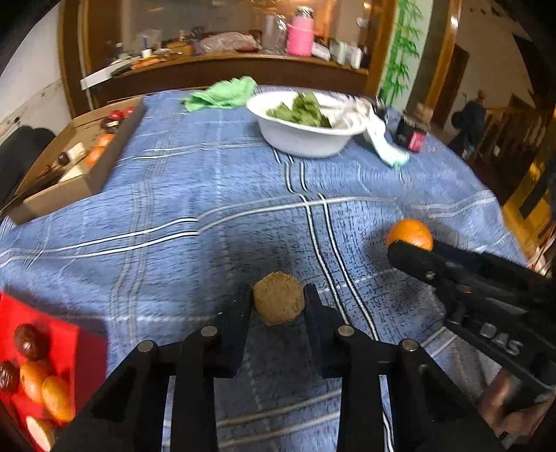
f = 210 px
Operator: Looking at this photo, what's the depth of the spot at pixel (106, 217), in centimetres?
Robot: 16.6
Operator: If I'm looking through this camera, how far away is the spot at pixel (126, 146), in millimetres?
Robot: 251
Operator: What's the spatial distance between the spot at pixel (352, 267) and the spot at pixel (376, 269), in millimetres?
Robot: 22
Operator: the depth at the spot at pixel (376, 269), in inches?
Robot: 6.3
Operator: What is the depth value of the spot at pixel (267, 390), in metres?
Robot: 0.101
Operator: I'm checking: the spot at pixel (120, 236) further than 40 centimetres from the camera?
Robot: No
